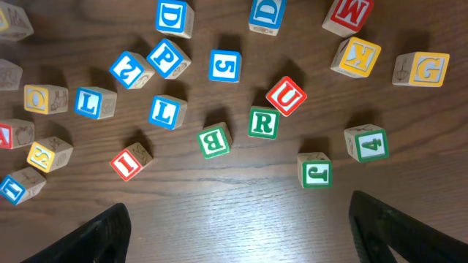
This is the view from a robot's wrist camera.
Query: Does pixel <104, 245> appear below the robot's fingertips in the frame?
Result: yes
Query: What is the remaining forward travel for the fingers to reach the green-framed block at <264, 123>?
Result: 154mm
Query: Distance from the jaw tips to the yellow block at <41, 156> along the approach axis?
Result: 170mm
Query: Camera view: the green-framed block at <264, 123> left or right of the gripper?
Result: right
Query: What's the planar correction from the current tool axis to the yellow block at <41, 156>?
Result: 229mm to the left, 75mm down
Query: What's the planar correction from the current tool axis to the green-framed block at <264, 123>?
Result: 33mm to the right, 25mm down
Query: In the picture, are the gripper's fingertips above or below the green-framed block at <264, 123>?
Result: below
